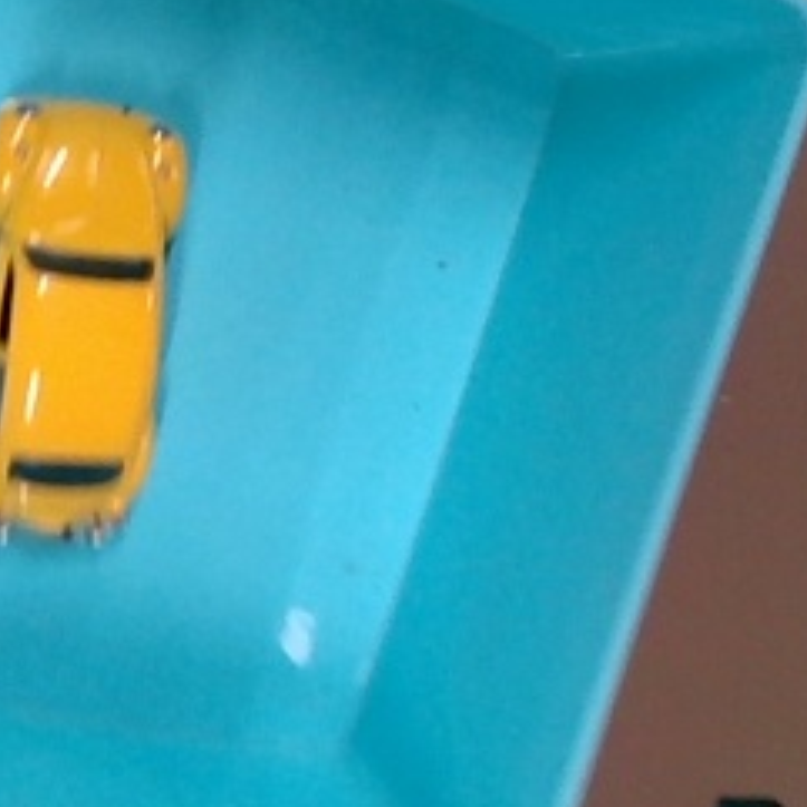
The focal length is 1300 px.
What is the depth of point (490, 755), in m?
0.332
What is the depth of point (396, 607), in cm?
38.9
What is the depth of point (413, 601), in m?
0.383
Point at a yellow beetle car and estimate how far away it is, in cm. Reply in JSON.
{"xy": [78, 179], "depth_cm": 30.9}
